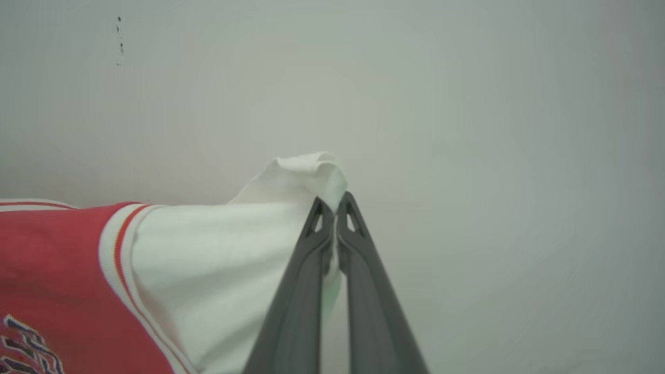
### Could you estimate how much farther pixel (x=513, y=205) is from the camera than pixel (x=386, y=21)?
63 millimetres

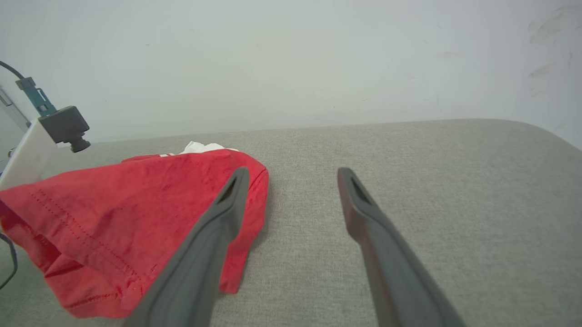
### Could you estimate how much farther pixel (x=372, y=168) is from the camera than pixel (x=46, y=252)?
121 millimetres

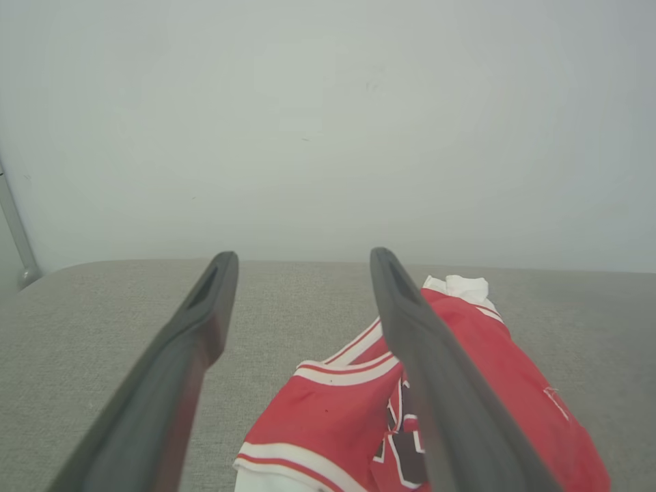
### Could you estimate how much farther pixel (x=158, y=42) is from the camera than pixel (x=603, y=416)?
221 millimetres

